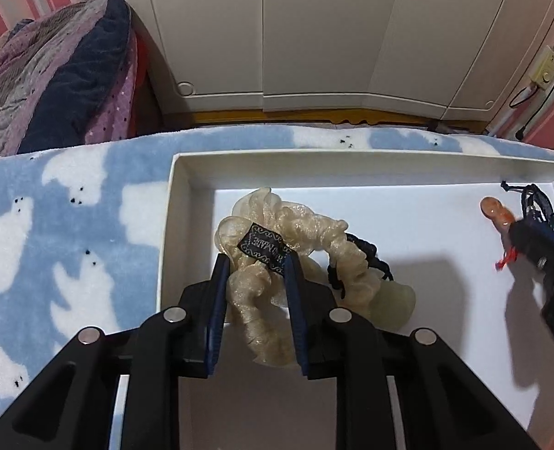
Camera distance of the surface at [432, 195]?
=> Roughly 161 mm.
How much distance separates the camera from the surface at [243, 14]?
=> Estimated at 638 mm.
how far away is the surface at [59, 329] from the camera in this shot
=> It's roughly 116 mm from the lens.
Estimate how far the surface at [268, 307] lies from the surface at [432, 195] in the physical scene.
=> That's roughly 123 mm.
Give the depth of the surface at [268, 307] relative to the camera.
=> I'd estimate 117 mm.
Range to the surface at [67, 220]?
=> It's about 137 mm away.
